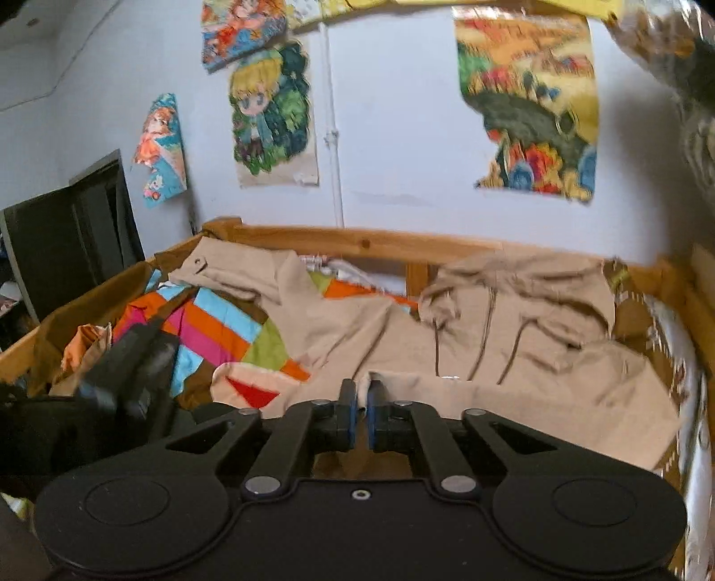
Camera distance of the pine-framed wooden bed at [358, 242]? Report lengths in centimetres. Just the number. Not visible? Then just say skip.
Answer:
68.1
Depth-wise, the spot at [93, 229] or the spot at [434, 132]: which comes first?
Answer:
spot at [434, 132]
Point to the multicoloured striped patchwork quilt, then give the depth in centimetres. Not visible? Then just say skip.
Answer:
[215, 331], 57.7 centimetres
Calculate the distance from the spot at [492, 446] to the spot at [556, 63]. Report lengths in centimetres. Just the number.
Answer:
64.5
